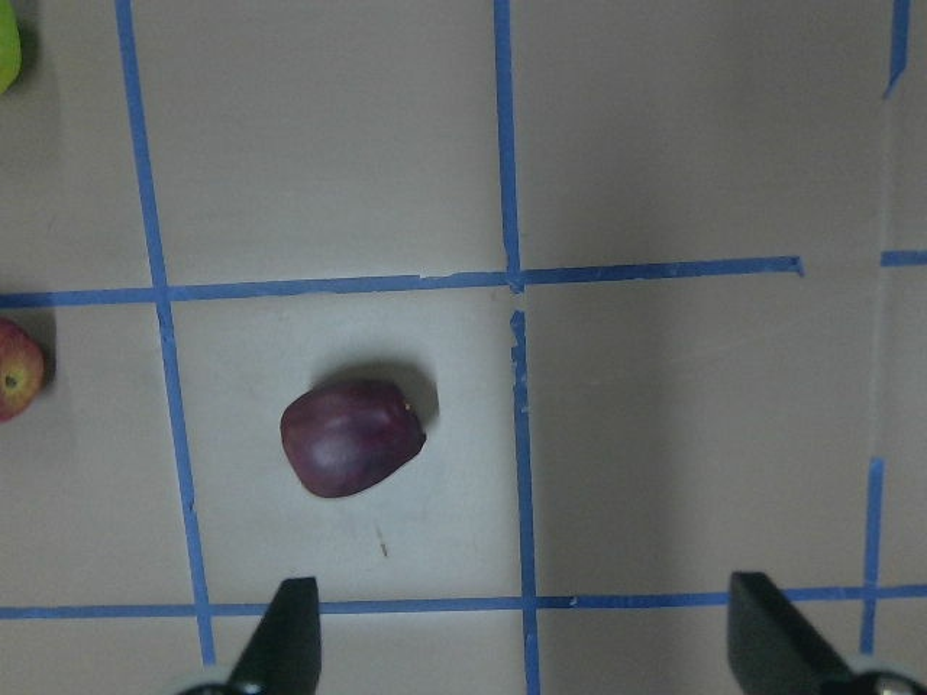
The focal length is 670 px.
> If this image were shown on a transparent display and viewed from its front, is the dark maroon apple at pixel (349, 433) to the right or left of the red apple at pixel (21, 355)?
right
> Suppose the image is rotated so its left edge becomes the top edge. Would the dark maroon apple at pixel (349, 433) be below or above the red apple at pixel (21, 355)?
below
